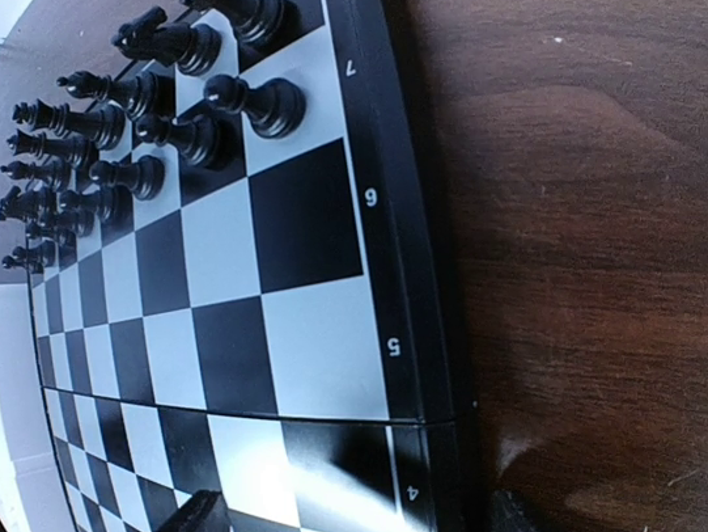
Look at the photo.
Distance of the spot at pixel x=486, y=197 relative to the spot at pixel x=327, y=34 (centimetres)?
Straight line: 5.5 centimetres.

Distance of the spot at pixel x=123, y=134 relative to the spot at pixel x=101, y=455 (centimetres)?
Straight line: 15.0 centimetres.

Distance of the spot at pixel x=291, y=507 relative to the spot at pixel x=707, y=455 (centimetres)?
Straight line: 10.4 centimetres.

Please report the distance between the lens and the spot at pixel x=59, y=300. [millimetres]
That's 203 millimetres.

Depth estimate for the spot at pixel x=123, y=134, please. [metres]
0.157 metres.

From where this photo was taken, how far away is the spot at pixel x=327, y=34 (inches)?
The camera is 3.9 inches from the spot at pixel x=327, y=34.

